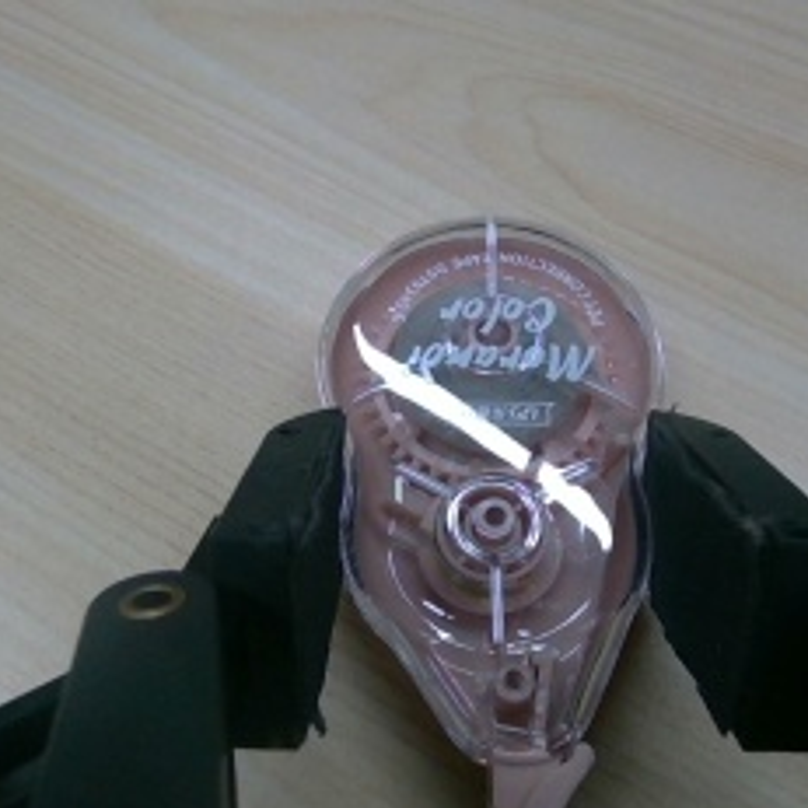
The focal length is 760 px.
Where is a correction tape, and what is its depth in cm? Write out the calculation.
Pixel: (487, 362)
Endpoints: (489, 222), (489, 764)
Span in the image = 764 - 222 = 542 px
Physical span ≈ 6.7 cm
Distance = focal length × physical span / span in the image = 760 × 6.7 / 542 = 9.4 cm
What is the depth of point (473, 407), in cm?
9.2
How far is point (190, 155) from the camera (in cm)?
15.4
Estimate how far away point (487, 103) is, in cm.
16.1
